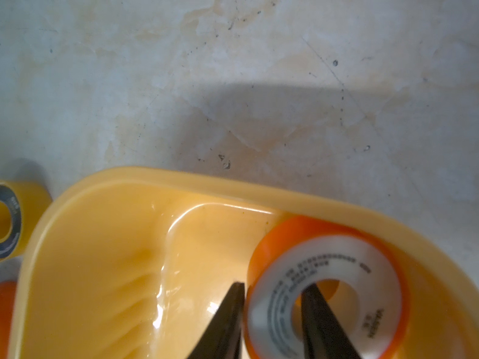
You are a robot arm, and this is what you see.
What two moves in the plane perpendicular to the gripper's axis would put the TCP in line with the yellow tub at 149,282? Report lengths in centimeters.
7.3 centimeters left / 2.3 centimeters down.
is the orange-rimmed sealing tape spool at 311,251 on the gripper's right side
Yes.
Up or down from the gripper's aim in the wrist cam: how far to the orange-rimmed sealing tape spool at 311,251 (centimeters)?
3.3 centimeters up.
